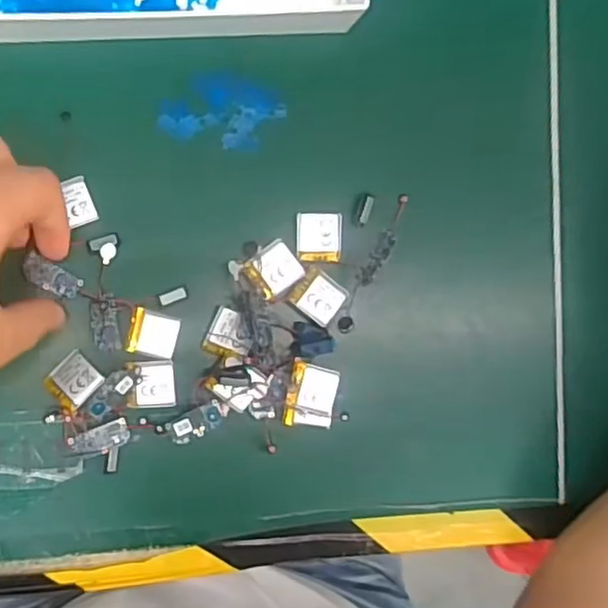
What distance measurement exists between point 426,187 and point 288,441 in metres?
0.139

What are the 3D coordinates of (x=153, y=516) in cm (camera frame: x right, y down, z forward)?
(-7.3, 10.3, 29.6)

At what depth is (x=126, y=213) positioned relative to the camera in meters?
0.295

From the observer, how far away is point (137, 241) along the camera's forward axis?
0.297m

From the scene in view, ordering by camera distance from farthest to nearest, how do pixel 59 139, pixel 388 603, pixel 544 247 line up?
pixel 388 603 → pixel 544 247 → pixel 59 139

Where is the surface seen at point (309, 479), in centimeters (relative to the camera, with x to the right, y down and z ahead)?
(0.1, 8.6, 31.5)

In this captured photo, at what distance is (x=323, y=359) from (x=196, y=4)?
6.86 inches

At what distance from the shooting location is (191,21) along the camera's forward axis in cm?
30.7

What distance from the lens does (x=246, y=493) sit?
30.6 cm

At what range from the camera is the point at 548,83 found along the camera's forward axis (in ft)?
1.179

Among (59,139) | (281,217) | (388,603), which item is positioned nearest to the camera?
(59,139)

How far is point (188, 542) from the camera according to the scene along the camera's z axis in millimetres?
299

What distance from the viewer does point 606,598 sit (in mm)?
326

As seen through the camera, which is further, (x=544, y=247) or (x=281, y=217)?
(x=544, y=247)

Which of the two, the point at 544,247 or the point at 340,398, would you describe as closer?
the point at 340,398

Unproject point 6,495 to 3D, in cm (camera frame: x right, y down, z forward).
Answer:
(-14.0, 9.0, 27.6)

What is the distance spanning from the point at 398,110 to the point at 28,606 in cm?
38.8

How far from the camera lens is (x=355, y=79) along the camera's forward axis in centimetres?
33.3

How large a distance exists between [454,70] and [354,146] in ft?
0.202

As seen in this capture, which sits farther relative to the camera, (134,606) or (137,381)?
(134,606)

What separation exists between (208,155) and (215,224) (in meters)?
0.033

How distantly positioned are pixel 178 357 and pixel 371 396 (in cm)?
9.7

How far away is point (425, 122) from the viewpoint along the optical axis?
1.116ft
